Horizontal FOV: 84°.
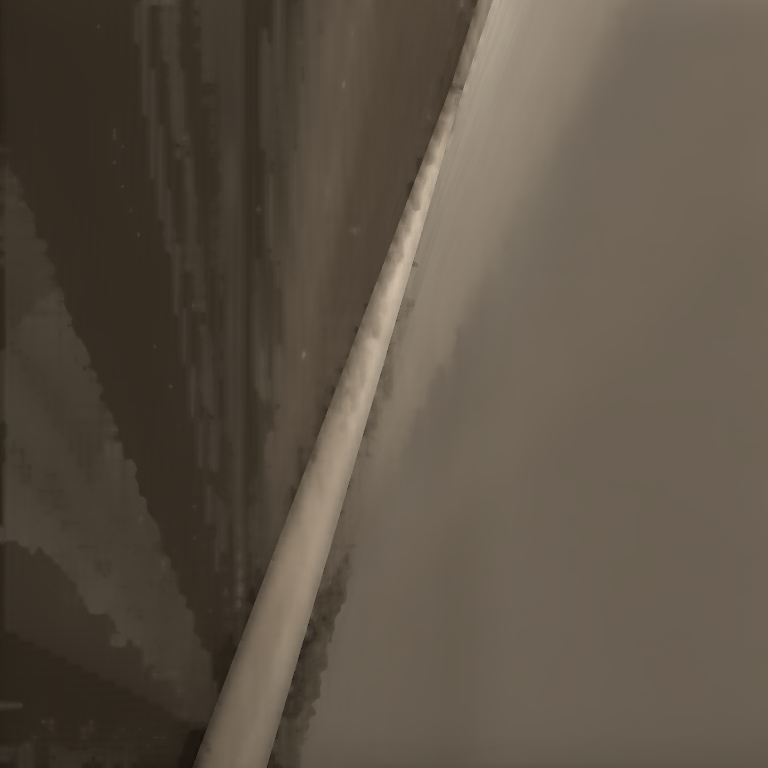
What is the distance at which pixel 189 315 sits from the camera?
7.07 inches

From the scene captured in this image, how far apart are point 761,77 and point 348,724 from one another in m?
0.306

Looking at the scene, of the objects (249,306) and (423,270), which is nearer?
(249,306)

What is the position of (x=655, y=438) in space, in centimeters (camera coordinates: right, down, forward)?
(4.7, 0.9, 7.3)

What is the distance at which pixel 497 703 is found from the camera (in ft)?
0.314

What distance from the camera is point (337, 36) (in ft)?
0.835

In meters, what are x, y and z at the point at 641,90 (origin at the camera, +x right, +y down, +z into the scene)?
(0.076, -0.086, 0.124)

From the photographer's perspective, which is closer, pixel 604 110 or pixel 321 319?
pixel 604 110

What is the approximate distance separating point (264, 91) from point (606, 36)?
14.4 centimetres

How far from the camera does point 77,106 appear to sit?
9.3cm

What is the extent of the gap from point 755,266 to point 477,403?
5.01 inches

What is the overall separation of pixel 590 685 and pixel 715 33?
0.452ft

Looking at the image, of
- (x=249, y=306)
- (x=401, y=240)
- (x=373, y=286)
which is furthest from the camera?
(x=401, y=240)

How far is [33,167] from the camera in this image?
8.8 centimetres

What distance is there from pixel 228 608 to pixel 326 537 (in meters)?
0.530

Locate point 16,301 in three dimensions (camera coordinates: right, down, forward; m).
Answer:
(-0.082, -0.018, 0.094)

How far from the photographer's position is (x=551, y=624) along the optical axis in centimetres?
8.5

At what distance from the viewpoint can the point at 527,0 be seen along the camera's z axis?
0.559m

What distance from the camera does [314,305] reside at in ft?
1.570

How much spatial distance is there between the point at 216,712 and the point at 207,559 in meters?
0.700

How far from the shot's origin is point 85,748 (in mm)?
221

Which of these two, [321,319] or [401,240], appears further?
[401,240]

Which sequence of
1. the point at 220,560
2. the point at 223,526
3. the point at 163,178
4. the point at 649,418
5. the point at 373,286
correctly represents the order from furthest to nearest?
the point at 373,286 → the point at 220,560 → the point at 223,526 → the point at 163,178 → the point at 649,418
